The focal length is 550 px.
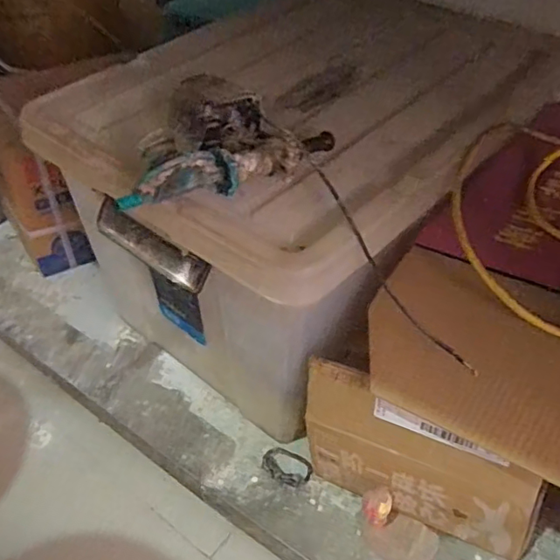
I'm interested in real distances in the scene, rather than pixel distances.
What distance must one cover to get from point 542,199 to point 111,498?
71.3 centimetres

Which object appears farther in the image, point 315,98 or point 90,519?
point 90,519

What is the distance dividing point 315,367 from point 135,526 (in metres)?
0.427

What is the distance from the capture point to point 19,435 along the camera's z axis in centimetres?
88.3

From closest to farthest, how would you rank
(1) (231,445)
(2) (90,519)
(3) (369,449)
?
(3) (369,449)
(1) (231,445)
(2) (90,519)

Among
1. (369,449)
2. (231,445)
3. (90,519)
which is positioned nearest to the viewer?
(369,449)

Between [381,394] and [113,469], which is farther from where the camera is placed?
[113,469]

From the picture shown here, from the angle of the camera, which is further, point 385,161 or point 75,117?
point 75,117

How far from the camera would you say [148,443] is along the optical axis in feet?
2.254

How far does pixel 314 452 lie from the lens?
61.0cm

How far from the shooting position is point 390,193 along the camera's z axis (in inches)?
20.30

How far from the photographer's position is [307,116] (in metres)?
0.643

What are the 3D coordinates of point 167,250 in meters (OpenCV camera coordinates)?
(-0.119, -0.029, 0.580)

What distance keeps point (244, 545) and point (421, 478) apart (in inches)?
12.54

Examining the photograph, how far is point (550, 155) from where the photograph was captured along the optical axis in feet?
2.310

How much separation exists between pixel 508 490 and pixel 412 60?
53.9cm

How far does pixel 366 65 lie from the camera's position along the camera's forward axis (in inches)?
28.98

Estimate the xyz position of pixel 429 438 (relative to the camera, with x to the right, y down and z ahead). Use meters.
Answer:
(0.141, 0.150, 0.505)

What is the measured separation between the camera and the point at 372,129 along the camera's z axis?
620mm

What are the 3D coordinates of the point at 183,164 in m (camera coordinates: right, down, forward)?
(-0.077, -0.090, 0.449)

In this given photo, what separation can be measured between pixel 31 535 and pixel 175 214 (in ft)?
1.864

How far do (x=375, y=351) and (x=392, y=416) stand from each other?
0.213ft

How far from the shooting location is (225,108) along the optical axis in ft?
1.681
